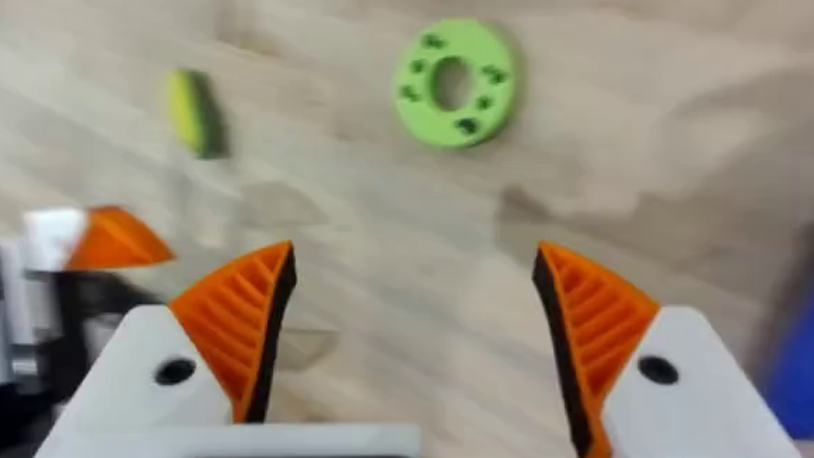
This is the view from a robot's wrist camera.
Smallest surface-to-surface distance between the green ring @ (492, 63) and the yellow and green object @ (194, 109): 191 mm
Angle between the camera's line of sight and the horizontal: 63 deg
